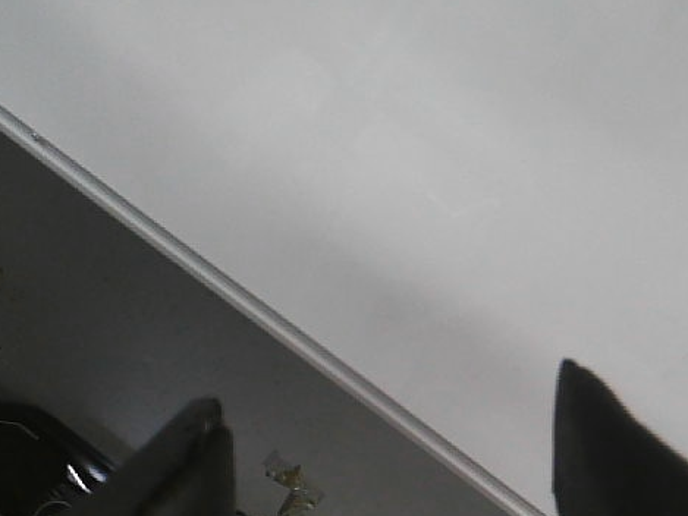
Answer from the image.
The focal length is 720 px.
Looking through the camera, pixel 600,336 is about 0.328 m away.
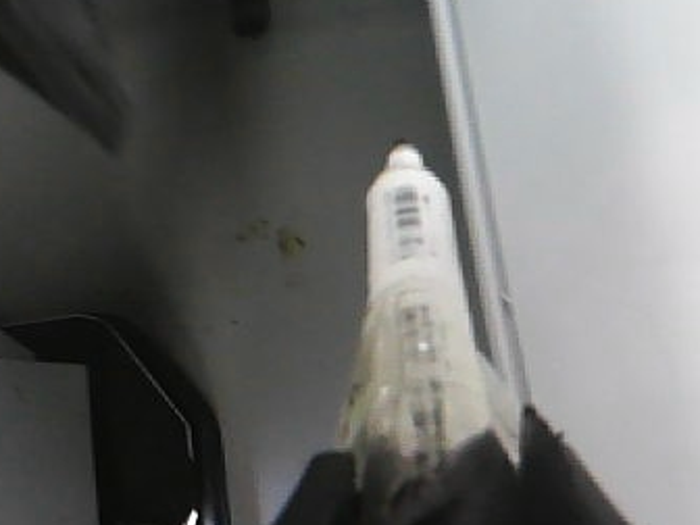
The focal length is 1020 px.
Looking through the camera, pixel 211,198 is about 1.213 m away.
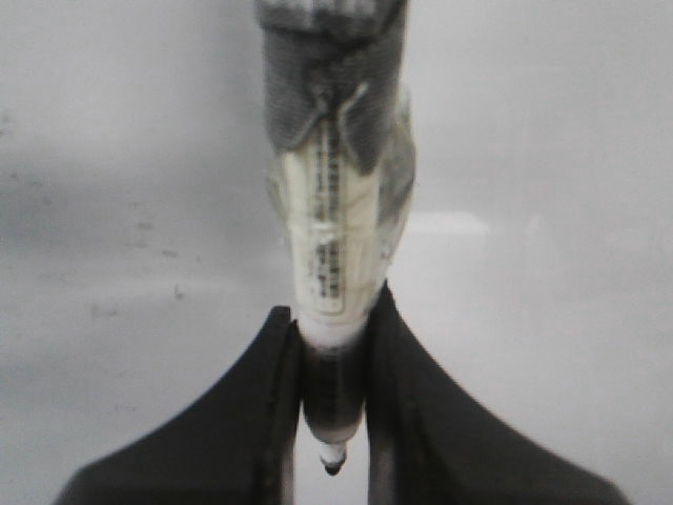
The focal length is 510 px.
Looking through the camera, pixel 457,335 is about 0.187 m away.
